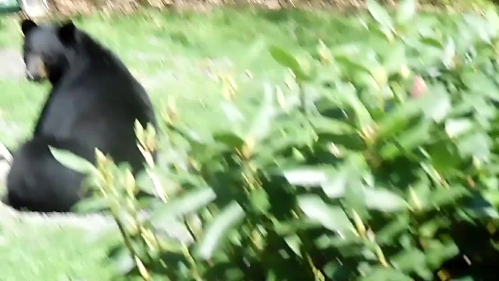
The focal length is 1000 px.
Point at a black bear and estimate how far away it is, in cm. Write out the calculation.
Position in the image: (76, 112)
Opposite edges: (55, 210), (91, 37)
Apparent size = √((91 - 55)² + (210 - 37)²) = 177 px
True size ≈ 85.0 cm
Depth = focal length · true size / apparent size = 1000 · 85.0 / 177 = 480.2 cm
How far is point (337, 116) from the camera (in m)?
2.906
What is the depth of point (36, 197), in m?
4.735
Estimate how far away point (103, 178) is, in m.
2.991
